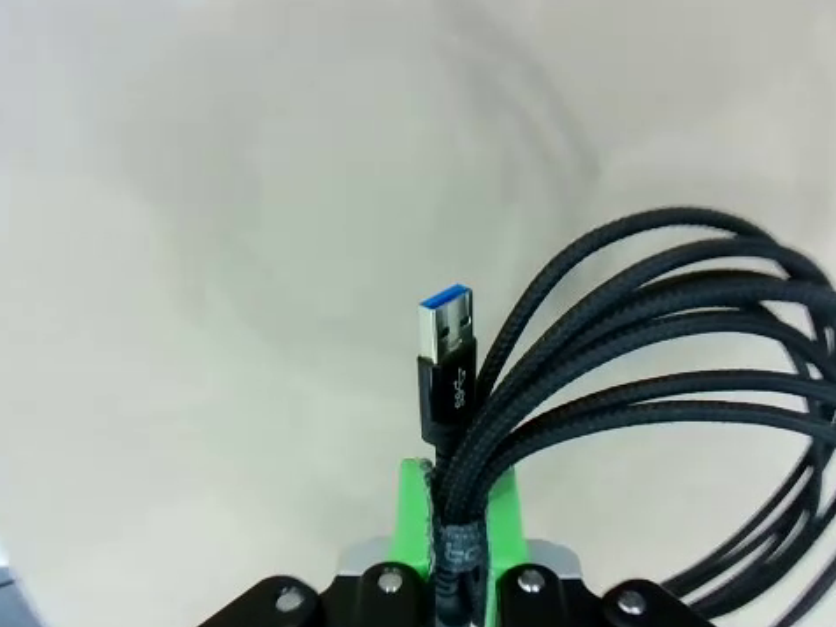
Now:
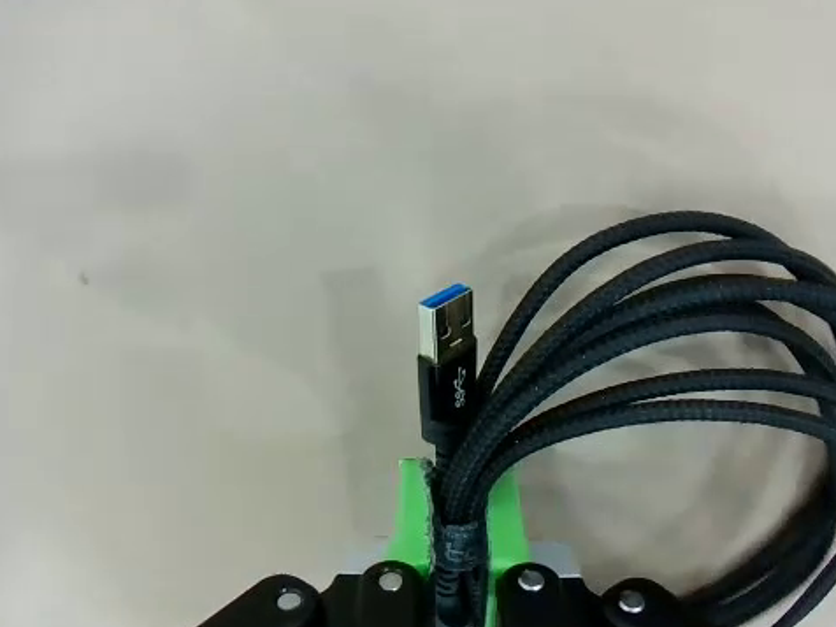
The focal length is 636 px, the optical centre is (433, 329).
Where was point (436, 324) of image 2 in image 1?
moved
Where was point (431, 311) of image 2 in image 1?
moved
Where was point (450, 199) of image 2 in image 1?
out of view
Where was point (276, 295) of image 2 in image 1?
out of view
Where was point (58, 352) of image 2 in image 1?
out of view
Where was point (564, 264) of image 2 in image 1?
on the gripper
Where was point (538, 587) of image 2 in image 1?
on the gripper
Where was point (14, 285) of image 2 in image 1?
out of view
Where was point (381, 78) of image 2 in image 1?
out of view
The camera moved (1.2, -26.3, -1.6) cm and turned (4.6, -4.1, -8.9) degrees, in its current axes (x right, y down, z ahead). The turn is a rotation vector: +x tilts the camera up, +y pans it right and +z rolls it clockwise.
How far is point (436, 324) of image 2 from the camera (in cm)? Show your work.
Same point in image 1: it moved, so can't triangulate
Estimated depth ≈ 11.3 cm
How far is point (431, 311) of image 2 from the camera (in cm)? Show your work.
Same point in image 1: it moved, so can't triangulate
Estimated depth ≈ 11.2 cm
